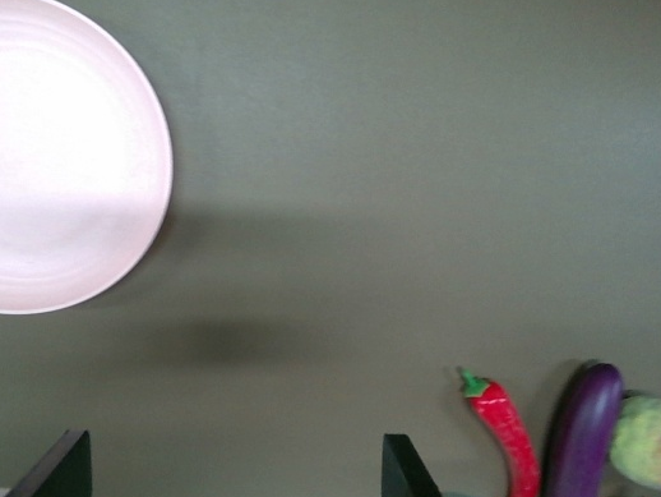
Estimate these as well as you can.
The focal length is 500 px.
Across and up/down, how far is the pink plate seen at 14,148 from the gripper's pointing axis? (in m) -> 0.153 metres to the left, 0.117 metres up.
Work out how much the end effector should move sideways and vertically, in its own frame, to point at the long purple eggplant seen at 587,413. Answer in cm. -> 27.2 centimetres to the right, 8.8 centimetres down.
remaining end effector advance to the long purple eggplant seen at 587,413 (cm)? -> ~23.3 centimetres.
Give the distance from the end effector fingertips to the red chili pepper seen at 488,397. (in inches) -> ~11.8 inches.
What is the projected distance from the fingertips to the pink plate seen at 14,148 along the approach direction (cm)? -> ~16.2 centimetres.
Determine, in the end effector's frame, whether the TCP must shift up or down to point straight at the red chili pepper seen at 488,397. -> Down.
